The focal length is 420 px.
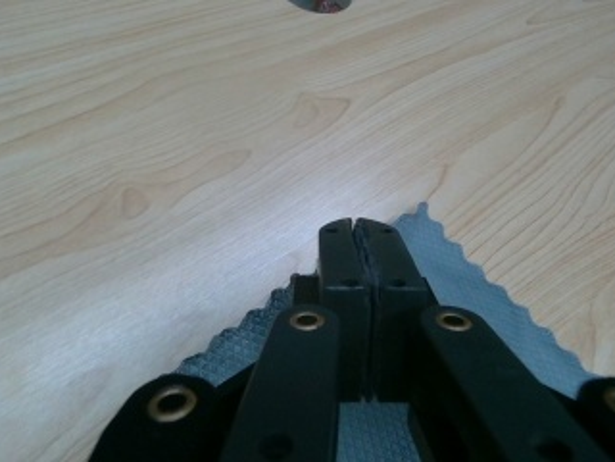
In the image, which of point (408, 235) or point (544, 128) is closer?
point (408, 235)

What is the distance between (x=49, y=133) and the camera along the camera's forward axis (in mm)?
189

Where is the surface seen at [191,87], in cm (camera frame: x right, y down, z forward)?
(-6.0, -7.4, 21.7)

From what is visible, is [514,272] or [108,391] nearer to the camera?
[108,391]

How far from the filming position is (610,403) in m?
0.056

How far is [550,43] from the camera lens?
0.966 feet

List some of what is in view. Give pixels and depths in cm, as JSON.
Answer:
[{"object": "cloth", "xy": [471, 289], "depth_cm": 18.6}]

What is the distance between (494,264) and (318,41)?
16.4 cm

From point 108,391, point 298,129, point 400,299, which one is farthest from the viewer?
point 298,129

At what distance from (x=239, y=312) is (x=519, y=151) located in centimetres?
18.2

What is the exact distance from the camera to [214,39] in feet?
0.776

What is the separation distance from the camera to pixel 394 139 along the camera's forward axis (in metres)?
0.224

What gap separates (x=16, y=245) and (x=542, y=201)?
24.8 centimetres

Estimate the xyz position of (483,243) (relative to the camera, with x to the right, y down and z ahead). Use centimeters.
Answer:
(8.5, 0.6, 20.1)

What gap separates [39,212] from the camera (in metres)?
0.171

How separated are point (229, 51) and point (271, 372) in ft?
0.705

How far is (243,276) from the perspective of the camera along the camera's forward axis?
17.3cm

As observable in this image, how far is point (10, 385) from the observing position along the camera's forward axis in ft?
0.462
